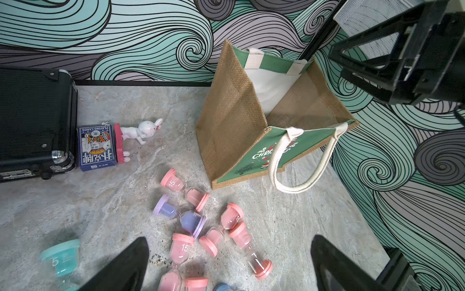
- the canvas bag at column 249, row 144 lateral position vs fingertips: right: 0.033 m
- the black hard case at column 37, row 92 vert. offset from the tool axis, wrist cam: up: 0.039 m
- the black hard case side relative to gripper (left/right): left
- fingertip plane to the canvas bag: 0.177 m
- fingertip approach distance the black hard case: 0.255 m
